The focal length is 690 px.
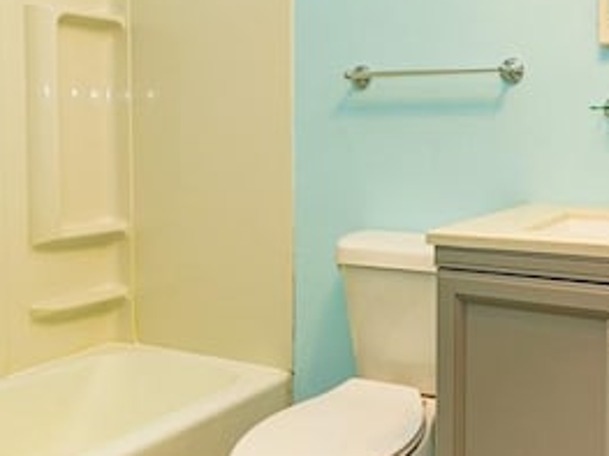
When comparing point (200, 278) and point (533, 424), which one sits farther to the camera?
point (200, 278)

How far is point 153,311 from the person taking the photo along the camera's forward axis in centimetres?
253

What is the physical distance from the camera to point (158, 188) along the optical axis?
248 cm

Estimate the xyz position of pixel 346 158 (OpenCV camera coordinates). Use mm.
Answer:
(126, -201, 2020)

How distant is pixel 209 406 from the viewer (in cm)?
204

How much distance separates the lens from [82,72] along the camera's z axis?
2.44 meters

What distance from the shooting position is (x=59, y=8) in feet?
7.69

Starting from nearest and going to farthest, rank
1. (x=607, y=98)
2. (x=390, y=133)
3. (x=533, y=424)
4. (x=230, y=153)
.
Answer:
1. (x=533, y=424)
2. (x=607, y=98)
3. (x=390, y=133)
4. (x=230, y=153)

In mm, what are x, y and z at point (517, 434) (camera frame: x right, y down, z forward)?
(398, 386, 1277)

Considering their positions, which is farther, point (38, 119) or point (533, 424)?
point (38, 119)

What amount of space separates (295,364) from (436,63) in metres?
1.00

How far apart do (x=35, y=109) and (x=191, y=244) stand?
60 cm

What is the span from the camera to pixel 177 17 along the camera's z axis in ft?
7.73

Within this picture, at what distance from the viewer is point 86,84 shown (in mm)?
2447

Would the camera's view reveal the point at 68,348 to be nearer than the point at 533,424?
No

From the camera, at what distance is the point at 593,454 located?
3.89ft

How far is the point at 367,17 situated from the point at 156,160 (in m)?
0.91

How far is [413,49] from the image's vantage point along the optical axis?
6.08 ft

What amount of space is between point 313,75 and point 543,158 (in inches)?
29.5

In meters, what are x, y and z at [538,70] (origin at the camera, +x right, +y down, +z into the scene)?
(0.58, -0.39, 1.63)

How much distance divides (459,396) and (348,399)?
40 centimetres

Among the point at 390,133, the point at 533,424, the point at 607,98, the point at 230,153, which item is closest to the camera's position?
the point at 533,424

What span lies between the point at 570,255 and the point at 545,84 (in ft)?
2.05
